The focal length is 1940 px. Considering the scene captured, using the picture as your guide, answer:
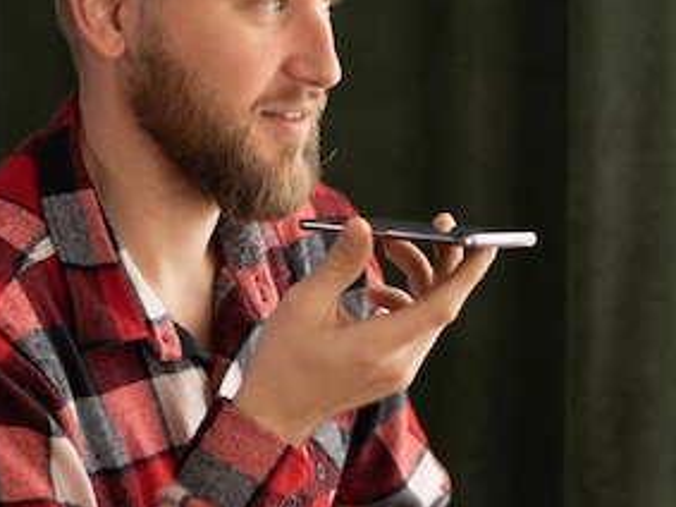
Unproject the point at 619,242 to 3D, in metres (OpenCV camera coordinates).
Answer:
(0.33, -0.01, 2.27)

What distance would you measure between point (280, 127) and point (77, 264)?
20 centimetres

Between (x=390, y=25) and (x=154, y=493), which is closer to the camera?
(x=154, y=493)

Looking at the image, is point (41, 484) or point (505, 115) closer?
point (41, 484)

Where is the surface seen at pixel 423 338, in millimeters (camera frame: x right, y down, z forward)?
(63, 62, 1425)

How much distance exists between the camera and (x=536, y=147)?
96.7 inches

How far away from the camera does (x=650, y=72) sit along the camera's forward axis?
2241 millimetres

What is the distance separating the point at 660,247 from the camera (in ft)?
7.33

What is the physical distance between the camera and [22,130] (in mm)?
3024

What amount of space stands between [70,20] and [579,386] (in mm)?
912

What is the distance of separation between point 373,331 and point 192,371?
0.23m

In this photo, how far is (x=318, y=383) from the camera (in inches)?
54.6

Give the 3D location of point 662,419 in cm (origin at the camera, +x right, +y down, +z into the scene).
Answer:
(38, 19, 225)

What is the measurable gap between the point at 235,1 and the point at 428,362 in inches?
43.0

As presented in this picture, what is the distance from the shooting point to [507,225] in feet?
8.08

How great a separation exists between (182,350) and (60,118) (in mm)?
224

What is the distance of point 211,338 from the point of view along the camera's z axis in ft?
5.38

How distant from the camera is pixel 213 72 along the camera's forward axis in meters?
1.57

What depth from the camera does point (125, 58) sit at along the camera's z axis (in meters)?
1.61

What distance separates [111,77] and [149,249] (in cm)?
15

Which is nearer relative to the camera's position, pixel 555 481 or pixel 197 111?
pixel 197 111
